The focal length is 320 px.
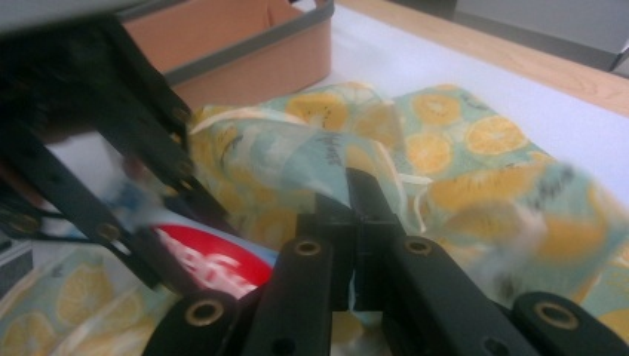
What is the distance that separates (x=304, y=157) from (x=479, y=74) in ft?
1.108

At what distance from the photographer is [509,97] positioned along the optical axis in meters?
0.340

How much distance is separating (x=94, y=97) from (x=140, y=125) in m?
0.018

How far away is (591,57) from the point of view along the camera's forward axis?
4.315 ft

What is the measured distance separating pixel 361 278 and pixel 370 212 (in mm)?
17

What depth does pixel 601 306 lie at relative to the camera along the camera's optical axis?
190mm

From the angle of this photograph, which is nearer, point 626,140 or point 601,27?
point 626,140

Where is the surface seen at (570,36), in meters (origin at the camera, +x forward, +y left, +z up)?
(1.343, -1.076, 0.593)

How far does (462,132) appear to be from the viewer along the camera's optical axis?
0.981ft

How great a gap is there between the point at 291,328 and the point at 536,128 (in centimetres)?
34.1

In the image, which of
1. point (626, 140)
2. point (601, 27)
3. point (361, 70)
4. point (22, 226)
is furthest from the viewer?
point (601, 27)

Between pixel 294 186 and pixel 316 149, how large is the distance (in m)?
0.023

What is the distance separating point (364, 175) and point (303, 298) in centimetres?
7.0

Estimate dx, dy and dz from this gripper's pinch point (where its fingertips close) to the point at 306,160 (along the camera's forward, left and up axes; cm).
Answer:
(0.9, 1.2, 1.3)

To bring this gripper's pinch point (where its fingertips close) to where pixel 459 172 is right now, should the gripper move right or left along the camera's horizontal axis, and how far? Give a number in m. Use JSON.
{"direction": "right", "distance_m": 0.114}

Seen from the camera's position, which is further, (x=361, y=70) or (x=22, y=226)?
(x=361, y=70)

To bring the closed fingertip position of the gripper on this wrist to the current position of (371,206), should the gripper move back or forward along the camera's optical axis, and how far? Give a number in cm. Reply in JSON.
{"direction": "back", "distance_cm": 2.2}

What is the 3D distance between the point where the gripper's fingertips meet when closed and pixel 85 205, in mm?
93

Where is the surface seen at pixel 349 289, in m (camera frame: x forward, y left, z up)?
(0.086, -0.009, -0.030)

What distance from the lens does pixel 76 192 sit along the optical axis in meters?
0.116

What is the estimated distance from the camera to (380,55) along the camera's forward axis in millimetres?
426

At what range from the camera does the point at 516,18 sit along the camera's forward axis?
1.447m

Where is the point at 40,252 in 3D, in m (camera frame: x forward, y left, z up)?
(0.280, 0.239, -0.066)

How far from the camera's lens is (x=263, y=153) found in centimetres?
12.9

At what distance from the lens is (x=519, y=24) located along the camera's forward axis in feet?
4.766

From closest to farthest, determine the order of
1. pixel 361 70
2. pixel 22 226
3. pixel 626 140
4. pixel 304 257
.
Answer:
1. pixel 304 257
2. pixel 22 226
3. pixel 626 140
4. pixel 361 70

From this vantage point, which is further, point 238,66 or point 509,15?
point 509,15
